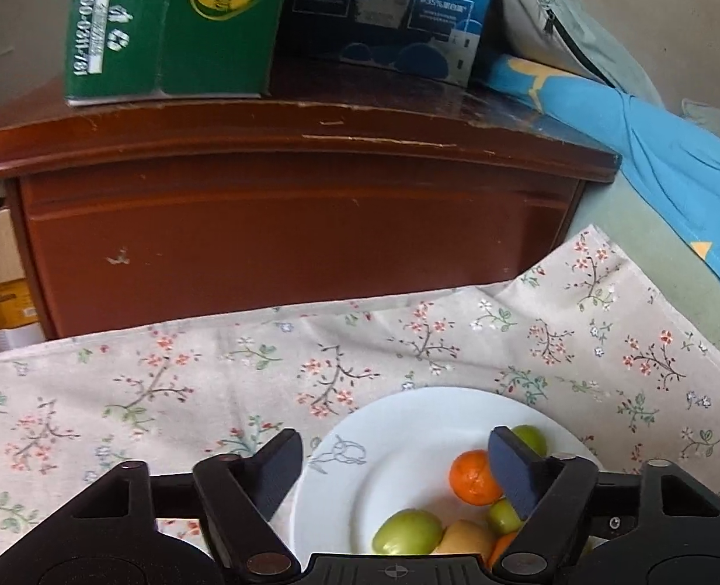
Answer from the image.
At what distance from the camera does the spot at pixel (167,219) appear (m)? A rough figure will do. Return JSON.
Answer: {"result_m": 0.25}
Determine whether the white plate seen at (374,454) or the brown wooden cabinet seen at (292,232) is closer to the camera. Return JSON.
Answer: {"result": "white plate"}
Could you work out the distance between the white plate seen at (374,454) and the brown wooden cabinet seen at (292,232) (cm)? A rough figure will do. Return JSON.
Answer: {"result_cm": 15}
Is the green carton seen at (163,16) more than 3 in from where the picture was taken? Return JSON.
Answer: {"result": true}
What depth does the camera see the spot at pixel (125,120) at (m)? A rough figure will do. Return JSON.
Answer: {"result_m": 0.19}
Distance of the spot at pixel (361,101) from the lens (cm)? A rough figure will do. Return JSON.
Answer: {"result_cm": 25}
